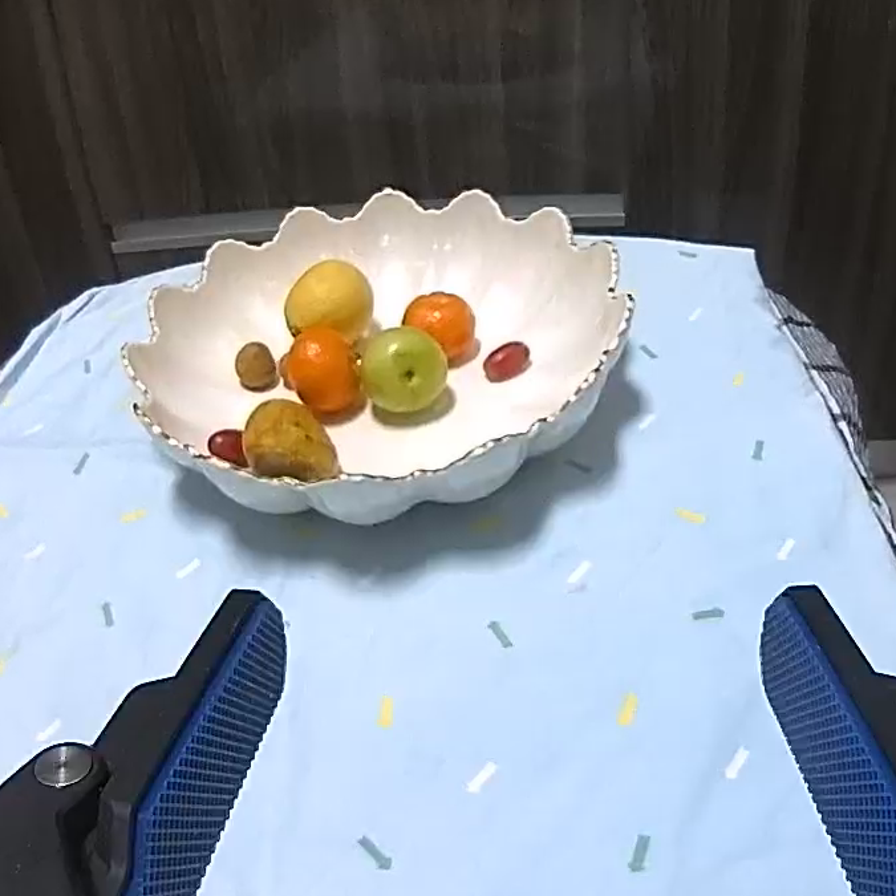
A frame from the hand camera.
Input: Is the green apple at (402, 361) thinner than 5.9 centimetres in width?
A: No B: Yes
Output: B
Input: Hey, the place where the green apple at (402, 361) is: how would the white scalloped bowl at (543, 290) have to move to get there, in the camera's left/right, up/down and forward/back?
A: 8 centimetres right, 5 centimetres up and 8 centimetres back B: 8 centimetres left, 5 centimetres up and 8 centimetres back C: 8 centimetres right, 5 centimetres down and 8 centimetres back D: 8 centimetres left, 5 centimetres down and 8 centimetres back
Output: D
